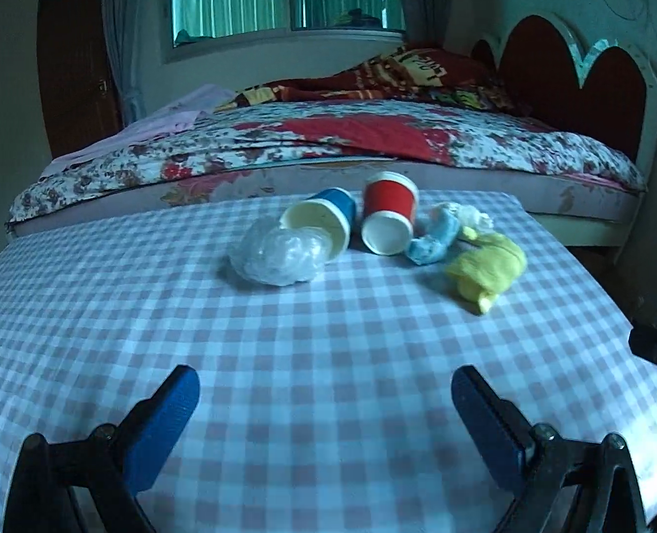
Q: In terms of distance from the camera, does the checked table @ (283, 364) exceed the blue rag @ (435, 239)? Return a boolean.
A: false
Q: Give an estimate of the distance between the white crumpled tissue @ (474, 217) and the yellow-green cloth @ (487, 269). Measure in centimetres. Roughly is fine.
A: 11 centimetres
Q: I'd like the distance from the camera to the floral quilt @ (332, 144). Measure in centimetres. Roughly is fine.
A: 49 centimetres
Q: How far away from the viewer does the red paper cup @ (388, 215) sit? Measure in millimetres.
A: 288 millimetres
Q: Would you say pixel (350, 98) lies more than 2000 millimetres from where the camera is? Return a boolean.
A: false
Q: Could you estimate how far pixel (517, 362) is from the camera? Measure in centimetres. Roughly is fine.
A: 19 centimetres
